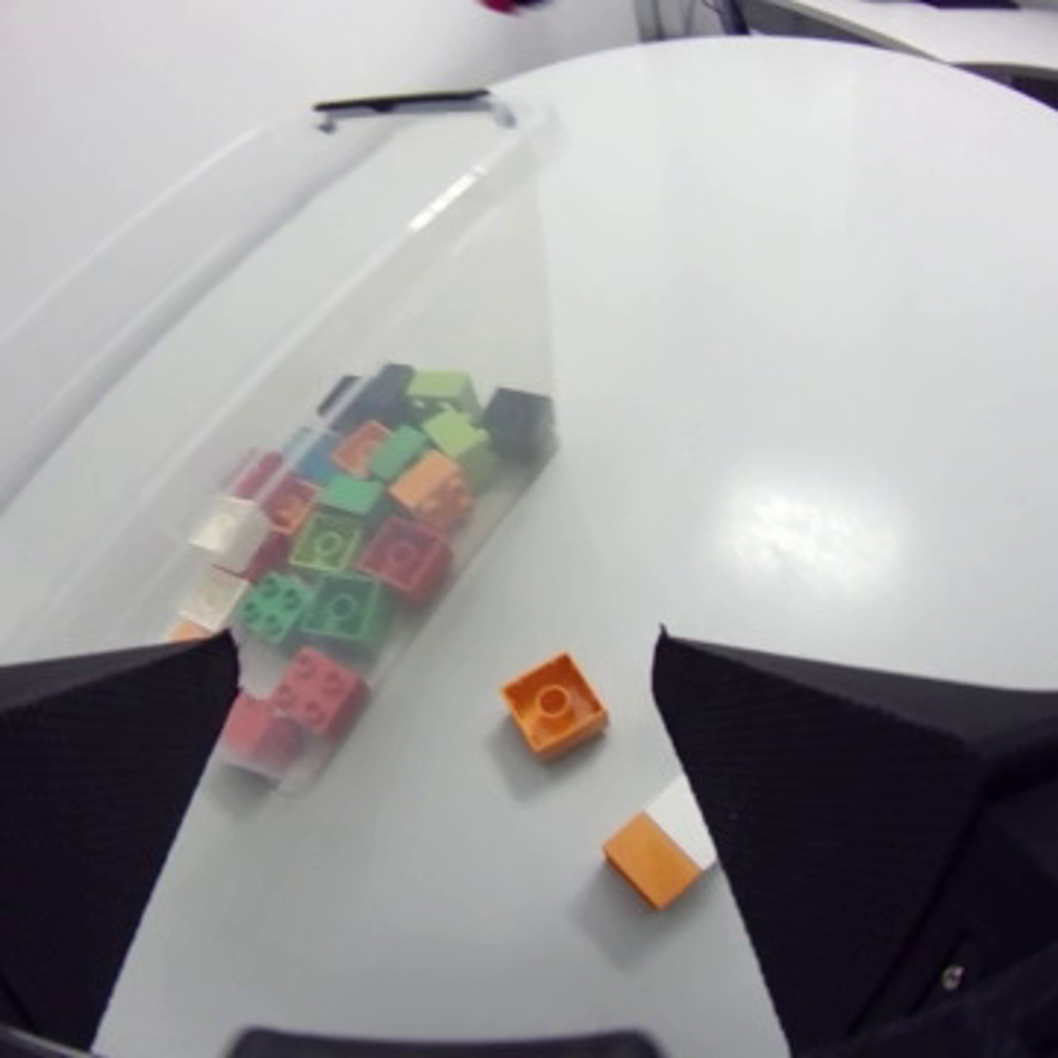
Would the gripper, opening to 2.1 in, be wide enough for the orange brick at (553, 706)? Yes
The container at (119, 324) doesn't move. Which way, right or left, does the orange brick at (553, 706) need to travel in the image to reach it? Left
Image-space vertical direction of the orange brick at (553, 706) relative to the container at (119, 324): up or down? Down
